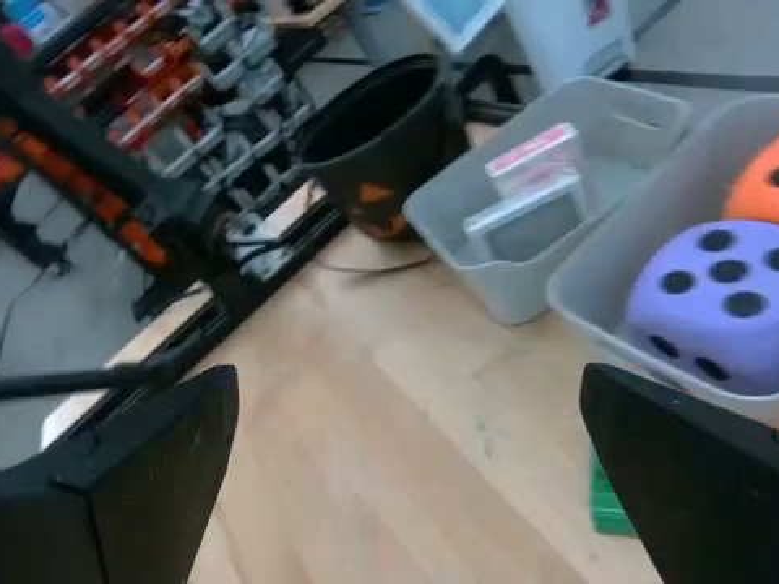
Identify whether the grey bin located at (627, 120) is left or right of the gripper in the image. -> right
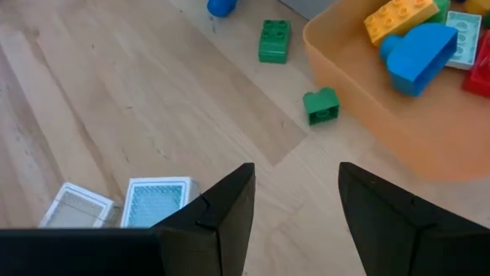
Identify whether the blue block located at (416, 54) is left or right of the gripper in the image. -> right
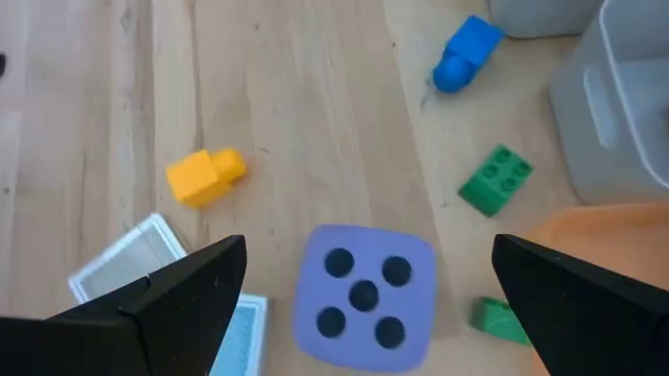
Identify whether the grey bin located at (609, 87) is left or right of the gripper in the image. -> right
